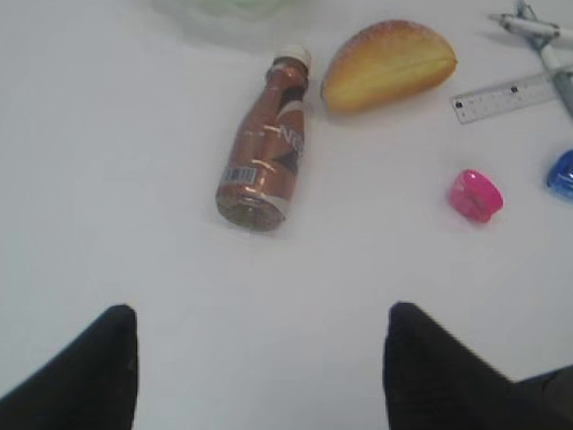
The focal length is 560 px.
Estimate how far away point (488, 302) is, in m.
0.426
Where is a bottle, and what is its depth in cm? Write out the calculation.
Location: (261, 174)
Endpoints: (241, 126), (304, 147)
Span in pixels = √((304 − 241)² + (147 − 126)²) = 66 px
Actual span ≈ 5.3 cm
Distance = focal length × actual span ÷ span in pixels = 560 × 5.3 ÷ 66 = 45.0 cm
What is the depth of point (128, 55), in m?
0.549
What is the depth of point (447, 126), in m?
0.496
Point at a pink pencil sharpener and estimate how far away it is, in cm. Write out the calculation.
Location: (474, 197)
Endpoints: (456, 179), (492, 215)
Span in pixels = √((492 − 456)² + (215 − 179)²) = 51 px
Actual span ≈ 3.7 cm
Distance = focal length × actual span ÷ span in pixels = 560 × 3.7 ÷ 51 = 40.6 cm
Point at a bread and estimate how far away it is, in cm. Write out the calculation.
Location: (395, 60)
Endpoints: (323, 83), (446, 42)
Span in pixels = √((446 − 323)² + (83 − 42)²) = 130 px
Actual span ≈ 10.8 cm
Distance = focal length × actual span ÷ span in pixels = 560 × 10.8 ÷ 130 = 46.5 cm
